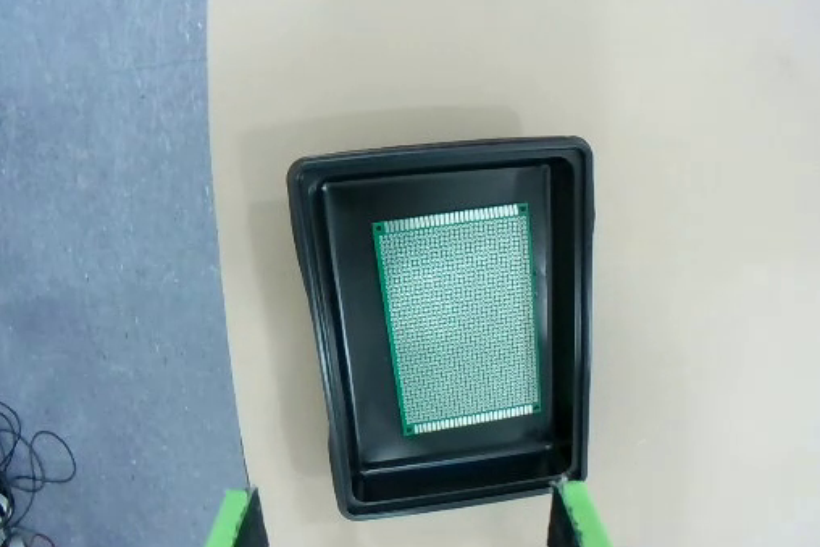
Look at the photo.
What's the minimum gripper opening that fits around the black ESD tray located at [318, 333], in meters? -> 0.131
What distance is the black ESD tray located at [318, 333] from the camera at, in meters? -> 0.262
